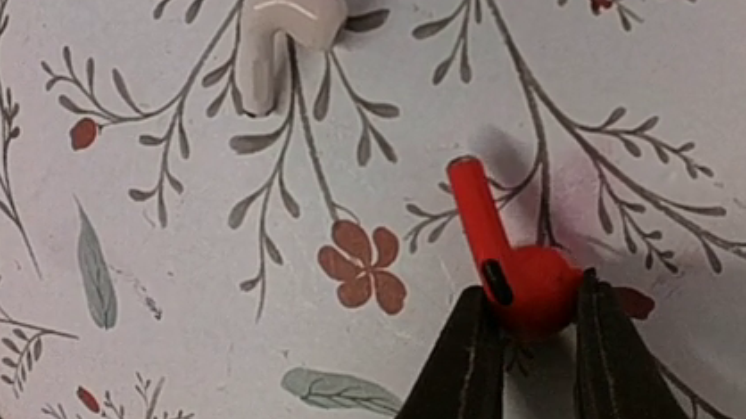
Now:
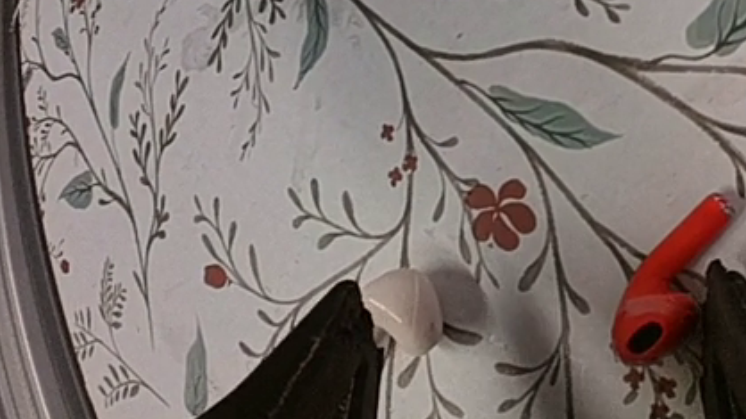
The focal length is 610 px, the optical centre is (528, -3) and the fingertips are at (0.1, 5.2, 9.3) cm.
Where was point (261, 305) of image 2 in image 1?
[141, 129]
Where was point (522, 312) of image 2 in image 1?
out of view
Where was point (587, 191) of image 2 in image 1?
out of view
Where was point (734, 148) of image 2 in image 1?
out of view
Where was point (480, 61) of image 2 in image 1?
out of view
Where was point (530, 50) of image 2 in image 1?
out of view
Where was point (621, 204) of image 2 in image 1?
out of view
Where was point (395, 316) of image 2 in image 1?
[293, 4]
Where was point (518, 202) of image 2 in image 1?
out of view
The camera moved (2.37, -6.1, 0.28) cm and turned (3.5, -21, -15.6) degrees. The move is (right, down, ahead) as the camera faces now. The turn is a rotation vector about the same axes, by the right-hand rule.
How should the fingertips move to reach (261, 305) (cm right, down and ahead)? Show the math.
In image 1: (141, 129)
Lens distortion: too large to triangulate
Estimated depth ~ 13.3 cm
Right of the camera ~ -6.9 cm
Down from the camera ~ 7.9 cm
From the fingertips = (right, down, depth) - fingertips = (-6.9, 7.9, 13.3) - (0.1, 5.2, 9.3) = (-7.0, 2.7, 4.0) cm
Between the fingers? no
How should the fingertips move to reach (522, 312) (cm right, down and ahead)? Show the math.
In image 1: out of view, so can't triangulate
Estimated depth ~ 10.9 cm
Right of the camera ~ -0.1 cm
Down from the camera ~ 6.2 cm
From the fingertips = (right, down, depth) - fingertips = (-0.1, 6.2, 10.9) - (0.1, 5.2, 9.3) = (-0.2, 1.0, 1.6) cm
Between the fingers? maybe
